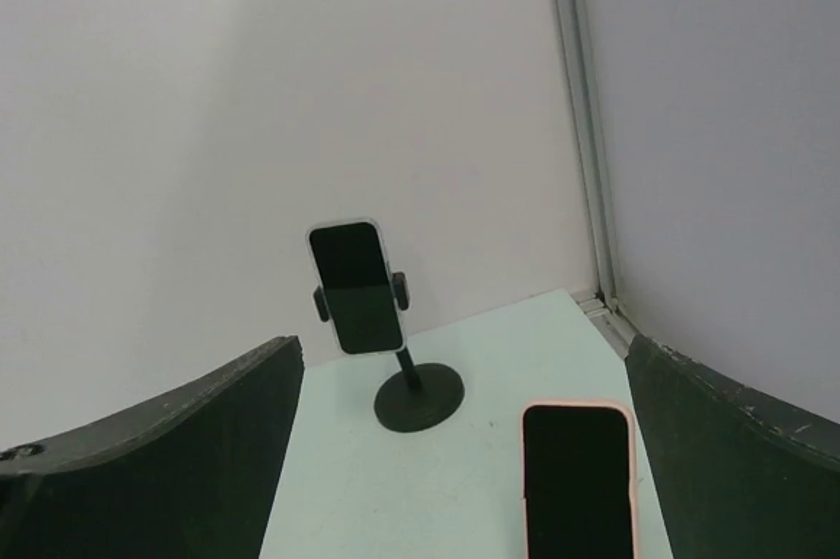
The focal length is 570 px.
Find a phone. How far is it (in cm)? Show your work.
Position in the image: (579, 446)
Endpoints: (525, 517), (636, 514)
Size in the image = √((636 - 525)² + (517 - 514)²) = 111 px
True size ≈ 7.1 cm
Depth = focal length · true size / size in the image = 570 · 7.1 / 111 = 36.5 cm
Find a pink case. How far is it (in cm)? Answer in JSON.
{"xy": [632, 476], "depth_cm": 35.1}
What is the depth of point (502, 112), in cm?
72.1
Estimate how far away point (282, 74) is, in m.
0.651
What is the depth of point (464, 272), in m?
0.806
